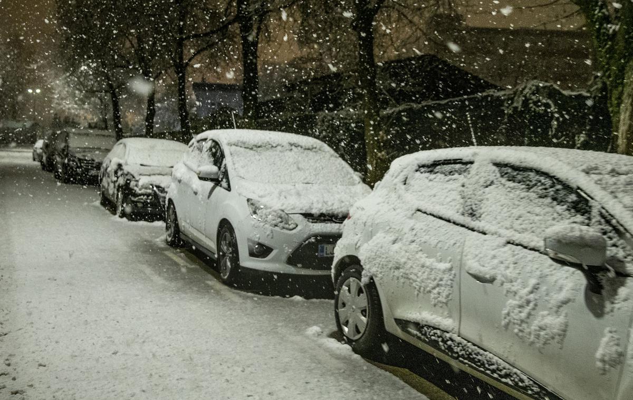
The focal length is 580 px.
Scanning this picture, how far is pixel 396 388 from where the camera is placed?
4168 millimetres

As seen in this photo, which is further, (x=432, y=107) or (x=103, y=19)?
(x=103, y=19)

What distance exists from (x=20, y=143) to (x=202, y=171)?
76.0 metres

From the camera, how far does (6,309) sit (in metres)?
5.59

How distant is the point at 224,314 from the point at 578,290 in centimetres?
366

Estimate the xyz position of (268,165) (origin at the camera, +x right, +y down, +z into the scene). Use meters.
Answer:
(-0.63, -0.45, 7.52)

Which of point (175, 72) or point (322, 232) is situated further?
point (175, 72)

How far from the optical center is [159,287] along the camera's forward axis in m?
6.73

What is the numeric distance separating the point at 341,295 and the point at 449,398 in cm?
140

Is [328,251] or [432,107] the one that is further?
[432,107]

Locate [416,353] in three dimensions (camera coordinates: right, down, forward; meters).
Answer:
(0.87, 1.33, 4.98)

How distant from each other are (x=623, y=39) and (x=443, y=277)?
17.3ft

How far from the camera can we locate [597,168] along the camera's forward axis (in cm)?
346

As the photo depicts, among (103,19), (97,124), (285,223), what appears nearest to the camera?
(285,223)

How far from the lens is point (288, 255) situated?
249 inches

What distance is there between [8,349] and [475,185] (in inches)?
150

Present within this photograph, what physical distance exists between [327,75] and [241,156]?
624 inches

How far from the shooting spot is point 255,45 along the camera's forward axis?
63.0ft

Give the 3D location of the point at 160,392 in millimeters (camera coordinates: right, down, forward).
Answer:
(-1044, 1291, 3863)

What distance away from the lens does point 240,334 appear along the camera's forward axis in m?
5.15

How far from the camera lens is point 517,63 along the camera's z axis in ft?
181

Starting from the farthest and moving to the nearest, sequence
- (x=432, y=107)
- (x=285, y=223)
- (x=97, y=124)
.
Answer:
1. (x=97, y=124)
2. (x=432, y=107)
3. (x=285, y=223)

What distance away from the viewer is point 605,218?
10.1 ft
